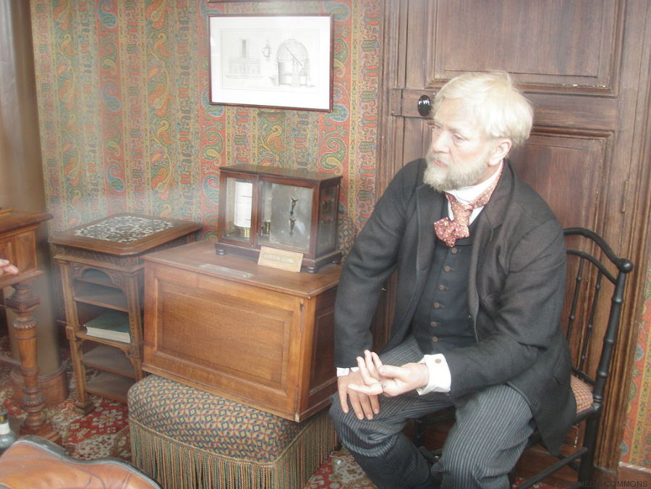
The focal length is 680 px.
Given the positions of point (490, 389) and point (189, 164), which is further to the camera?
point (189, 164)

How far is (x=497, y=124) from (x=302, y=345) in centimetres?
103

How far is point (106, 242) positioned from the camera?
9.84 ft

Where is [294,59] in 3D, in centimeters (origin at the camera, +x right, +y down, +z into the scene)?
(-13, -78, 288)

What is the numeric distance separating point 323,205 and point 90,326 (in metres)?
1.32

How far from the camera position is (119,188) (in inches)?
139

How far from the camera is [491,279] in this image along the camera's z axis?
213cm

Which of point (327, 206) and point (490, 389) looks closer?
point (490, 389)

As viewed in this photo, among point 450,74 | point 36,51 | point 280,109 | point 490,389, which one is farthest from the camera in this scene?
point 36,51

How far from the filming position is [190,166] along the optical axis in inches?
130

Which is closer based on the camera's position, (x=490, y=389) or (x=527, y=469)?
(x=490, y=389)

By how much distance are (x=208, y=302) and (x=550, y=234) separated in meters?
1.32

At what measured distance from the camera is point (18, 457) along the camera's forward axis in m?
1.90

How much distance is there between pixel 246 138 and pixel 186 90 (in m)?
0.39

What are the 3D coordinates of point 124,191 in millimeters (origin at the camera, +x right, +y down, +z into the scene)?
(-1041, -274, 3527)

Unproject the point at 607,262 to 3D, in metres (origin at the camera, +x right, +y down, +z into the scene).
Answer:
(0.99, 0.06, 2.40)

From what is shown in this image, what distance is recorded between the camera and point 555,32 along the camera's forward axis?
7.57 ft

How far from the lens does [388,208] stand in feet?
7.69

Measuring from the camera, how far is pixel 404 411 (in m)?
2.28

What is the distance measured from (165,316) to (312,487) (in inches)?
36.0

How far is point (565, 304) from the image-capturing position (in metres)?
2.54

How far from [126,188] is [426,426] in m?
1.92

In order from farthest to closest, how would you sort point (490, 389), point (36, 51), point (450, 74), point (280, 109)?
1. point (36, 51)
2. point (280, 109)
3. point (450, 74)
4. point (490, 389)
